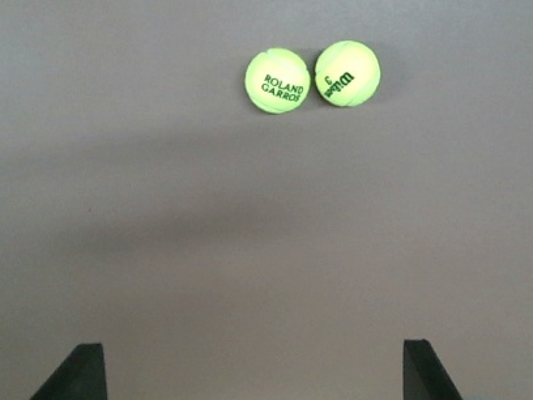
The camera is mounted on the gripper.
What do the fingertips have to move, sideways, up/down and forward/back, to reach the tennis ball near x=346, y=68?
Roughly 2.8 in right, 4.5 in up and 13.8 in forward.
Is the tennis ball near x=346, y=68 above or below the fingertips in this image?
The tennis ball near x=346, y=68 appears above the fingertips in the image.
